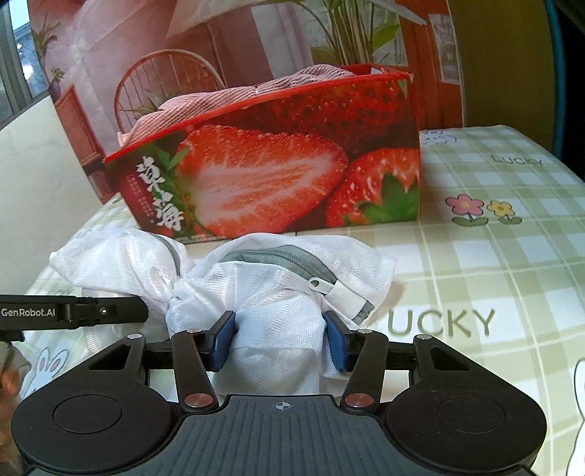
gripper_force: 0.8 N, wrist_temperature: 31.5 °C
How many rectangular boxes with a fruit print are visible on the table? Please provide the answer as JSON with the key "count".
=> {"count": 1}
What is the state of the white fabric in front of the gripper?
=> Crumpled and bunched up
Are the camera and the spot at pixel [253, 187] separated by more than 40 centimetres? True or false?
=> false
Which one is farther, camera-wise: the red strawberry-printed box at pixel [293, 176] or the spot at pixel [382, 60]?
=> the spot at pixel [382, 60]
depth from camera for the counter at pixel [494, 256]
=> 16.7 centimetres
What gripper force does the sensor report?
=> 0.8 N
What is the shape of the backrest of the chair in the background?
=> The backrest of the chair has a rounded, arched shape.
